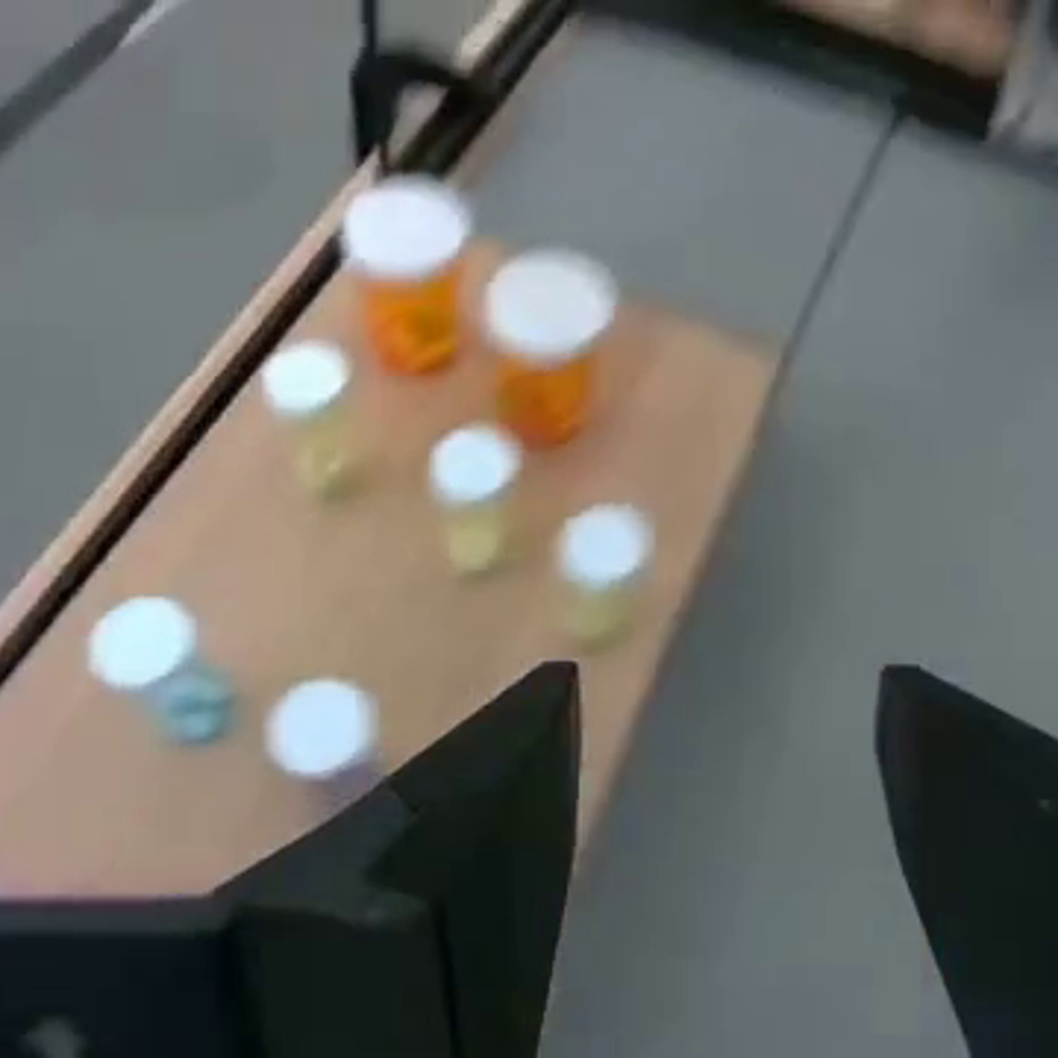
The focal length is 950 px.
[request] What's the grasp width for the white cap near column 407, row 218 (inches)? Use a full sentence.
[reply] A gripper closing on the white cap near column 407, row 218 needs an opening of about 1.7in.
